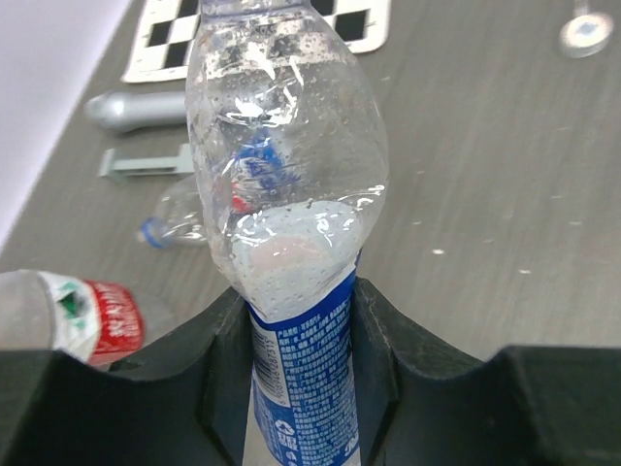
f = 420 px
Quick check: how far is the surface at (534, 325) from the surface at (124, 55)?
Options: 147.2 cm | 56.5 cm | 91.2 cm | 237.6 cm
56.5 cm
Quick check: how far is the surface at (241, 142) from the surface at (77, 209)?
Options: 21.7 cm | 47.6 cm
47.6 cm
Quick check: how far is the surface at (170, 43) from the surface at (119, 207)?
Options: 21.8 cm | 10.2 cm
21.8 cm
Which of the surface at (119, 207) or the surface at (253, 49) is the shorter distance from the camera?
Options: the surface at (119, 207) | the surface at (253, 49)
the surface at (253, 49)
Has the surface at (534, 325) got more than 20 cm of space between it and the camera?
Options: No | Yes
Yes
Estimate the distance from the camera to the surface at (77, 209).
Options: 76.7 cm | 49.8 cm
49.8 cm
